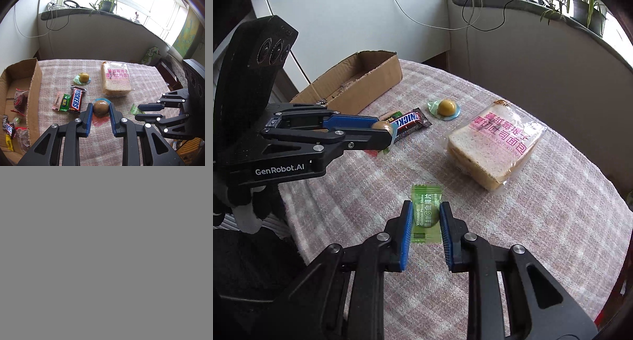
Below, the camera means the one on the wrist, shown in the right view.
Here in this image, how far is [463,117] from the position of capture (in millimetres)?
234

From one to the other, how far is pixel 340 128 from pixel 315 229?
0.521ft

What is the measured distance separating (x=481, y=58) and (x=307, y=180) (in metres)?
0.72

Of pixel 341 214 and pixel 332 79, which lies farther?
pixel 332 79

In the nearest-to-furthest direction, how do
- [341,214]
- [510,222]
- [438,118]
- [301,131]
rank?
[301,131]
[510,222]
[341,214]
[438,118]

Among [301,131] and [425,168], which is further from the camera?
[425,168]

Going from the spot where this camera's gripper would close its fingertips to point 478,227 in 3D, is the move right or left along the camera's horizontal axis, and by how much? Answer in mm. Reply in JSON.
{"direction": "right", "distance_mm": 58}

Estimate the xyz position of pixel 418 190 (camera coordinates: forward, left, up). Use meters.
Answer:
(0.130, 0.004, -0.020)

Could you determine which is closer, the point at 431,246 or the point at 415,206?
the point at 415,206

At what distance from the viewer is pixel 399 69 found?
0.912 ft

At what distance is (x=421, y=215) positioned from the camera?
0.12m

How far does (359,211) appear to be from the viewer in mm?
183

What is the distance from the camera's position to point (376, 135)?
13.0 centimetres

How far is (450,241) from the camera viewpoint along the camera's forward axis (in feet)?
0.26

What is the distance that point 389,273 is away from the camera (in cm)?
14.4

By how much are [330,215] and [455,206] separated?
6.39 inches

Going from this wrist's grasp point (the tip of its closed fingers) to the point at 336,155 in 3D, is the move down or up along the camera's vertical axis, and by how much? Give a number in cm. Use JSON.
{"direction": "up", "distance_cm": 4.3}

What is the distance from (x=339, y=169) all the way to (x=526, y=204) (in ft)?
0.84

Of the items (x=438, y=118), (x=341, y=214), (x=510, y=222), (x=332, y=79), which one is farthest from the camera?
(x=332, y=79)

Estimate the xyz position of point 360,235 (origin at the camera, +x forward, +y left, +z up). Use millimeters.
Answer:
(168, 74, -82)

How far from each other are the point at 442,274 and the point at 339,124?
181 mm

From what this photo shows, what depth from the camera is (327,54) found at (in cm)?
31.4

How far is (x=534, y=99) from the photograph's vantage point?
1.614 feet

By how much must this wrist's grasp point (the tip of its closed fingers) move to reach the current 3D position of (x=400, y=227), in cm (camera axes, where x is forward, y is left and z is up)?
(-4.2, 1.5, 0.1)

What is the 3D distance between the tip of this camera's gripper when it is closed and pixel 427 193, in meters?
0.01

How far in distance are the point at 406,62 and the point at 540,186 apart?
1.280 ft

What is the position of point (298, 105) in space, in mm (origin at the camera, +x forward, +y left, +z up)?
(127, 137, 66)
